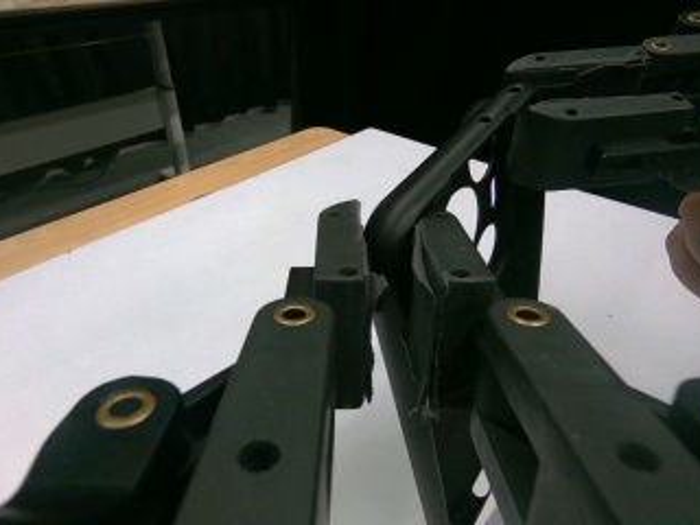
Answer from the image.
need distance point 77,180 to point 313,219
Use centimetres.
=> 188.1 cm.
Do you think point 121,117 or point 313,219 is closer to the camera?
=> Point 313,219.
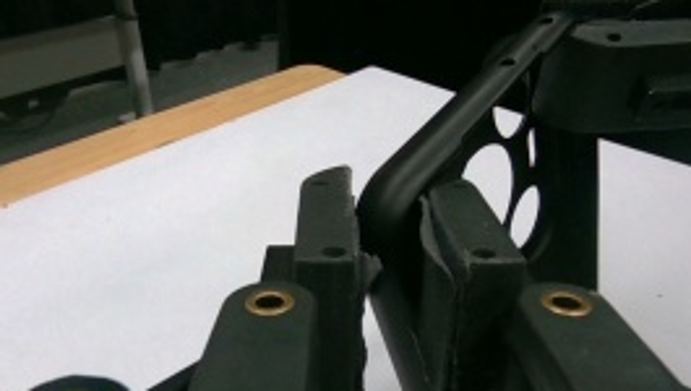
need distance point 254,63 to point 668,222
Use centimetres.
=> 224.9 cm.
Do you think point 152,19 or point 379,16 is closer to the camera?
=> Point 379,16.
